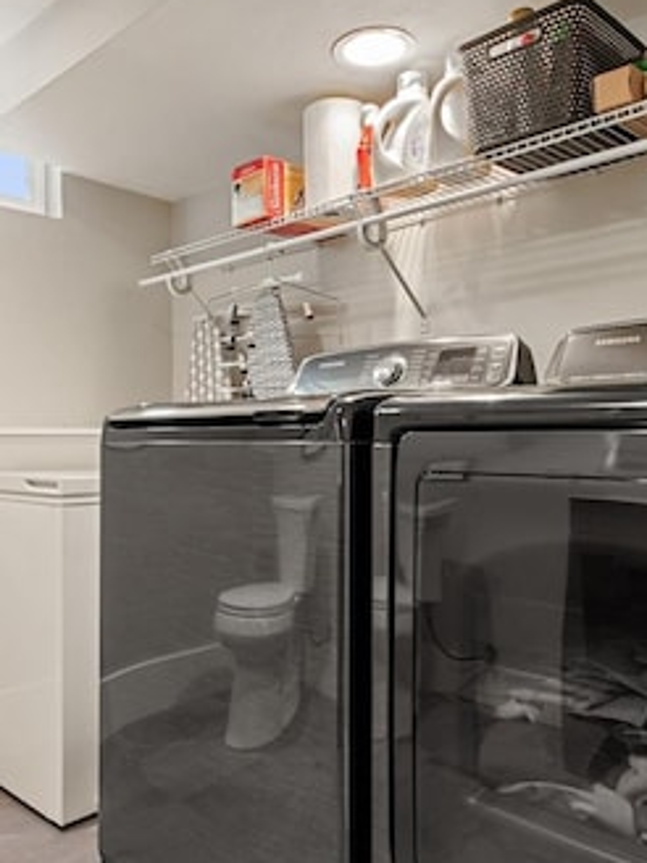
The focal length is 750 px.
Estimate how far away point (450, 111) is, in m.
1.757
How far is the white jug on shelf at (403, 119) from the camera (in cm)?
186.9
